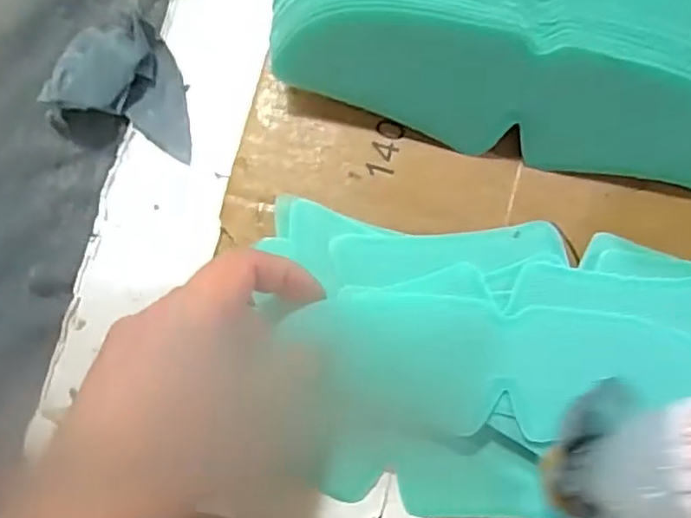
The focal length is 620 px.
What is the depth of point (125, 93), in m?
0.302
